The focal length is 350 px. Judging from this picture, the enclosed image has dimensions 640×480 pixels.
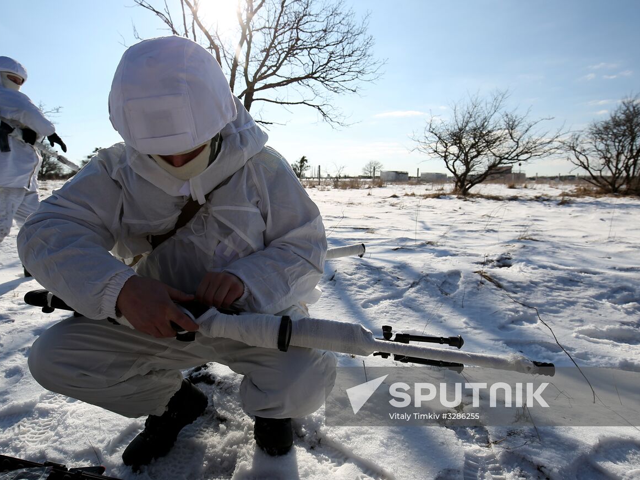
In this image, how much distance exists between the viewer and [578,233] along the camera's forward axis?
4.58 metres

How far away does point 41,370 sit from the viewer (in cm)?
111

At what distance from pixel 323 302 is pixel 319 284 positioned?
12.5 inches

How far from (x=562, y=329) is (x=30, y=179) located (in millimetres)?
4621

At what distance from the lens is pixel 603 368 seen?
5.83 ft

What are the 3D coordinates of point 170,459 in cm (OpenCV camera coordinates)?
(-55, 81, 127)

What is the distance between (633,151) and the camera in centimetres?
1257

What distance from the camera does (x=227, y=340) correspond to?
1292 millimetres

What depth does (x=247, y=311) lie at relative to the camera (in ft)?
3.91

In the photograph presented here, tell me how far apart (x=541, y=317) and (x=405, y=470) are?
1527 mm

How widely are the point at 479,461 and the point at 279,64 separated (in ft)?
37.3

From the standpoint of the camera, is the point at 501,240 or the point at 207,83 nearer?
the point at 207,83

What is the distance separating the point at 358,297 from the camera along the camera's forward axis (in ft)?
8.68

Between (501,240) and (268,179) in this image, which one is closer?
(268,179)

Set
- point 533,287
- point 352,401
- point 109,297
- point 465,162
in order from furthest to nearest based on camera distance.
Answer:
point 465,162
point 533,287
point 352,401
point 109,297

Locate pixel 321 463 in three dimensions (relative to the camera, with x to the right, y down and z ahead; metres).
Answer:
(0.00, 0.79, 1.26)

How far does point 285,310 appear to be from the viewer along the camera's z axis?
133 cm

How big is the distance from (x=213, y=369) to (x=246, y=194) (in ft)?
3.30

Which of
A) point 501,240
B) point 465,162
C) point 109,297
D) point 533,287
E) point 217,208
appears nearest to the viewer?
point 109,297

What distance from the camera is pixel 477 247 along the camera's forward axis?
3769 millimetres

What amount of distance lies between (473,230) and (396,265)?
2215mm

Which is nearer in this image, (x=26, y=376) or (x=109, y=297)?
(x=109, y=297)

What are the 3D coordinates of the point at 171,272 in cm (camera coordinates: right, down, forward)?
(-60, 13, 139)
